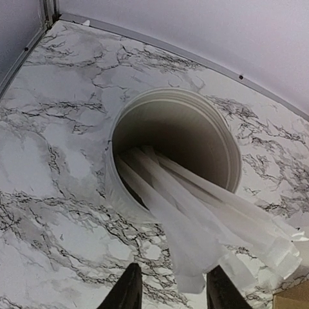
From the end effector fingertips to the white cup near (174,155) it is 17.6cm.
